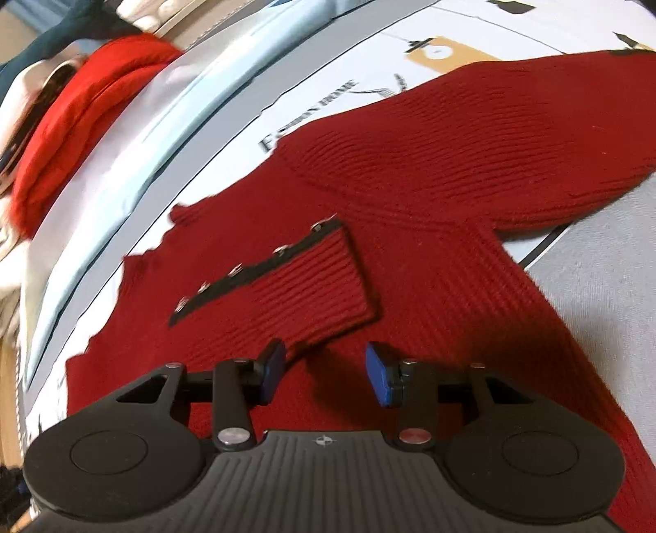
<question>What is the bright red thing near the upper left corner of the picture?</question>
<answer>A bundle of folded red fabric</answer>
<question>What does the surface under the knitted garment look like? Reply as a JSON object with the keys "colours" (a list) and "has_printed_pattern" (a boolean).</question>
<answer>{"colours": ["white", "grey"], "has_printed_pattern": true}</answer>
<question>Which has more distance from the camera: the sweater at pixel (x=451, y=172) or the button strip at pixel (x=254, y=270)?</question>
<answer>the button strip</answer>
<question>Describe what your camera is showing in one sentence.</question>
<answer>A dark gripper with two blue-tipped fingers is held over a red ribbed sweater with part of it folded over, lying on a white and grey surface with more fabrics piled at the upper left.</answer>
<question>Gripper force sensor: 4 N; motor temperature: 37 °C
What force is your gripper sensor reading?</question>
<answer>4 N</answer>
